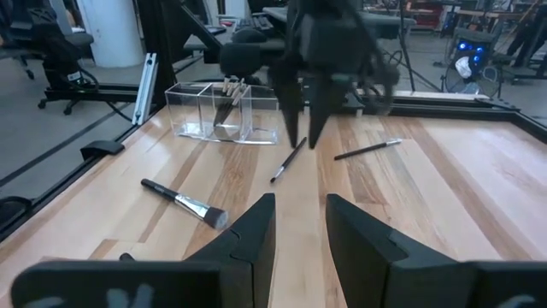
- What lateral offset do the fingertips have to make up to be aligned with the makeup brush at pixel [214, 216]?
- left 7.5 centimeters
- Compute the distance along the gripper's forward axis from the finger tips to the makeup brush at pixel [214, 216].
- approximately 15.8 centimeters
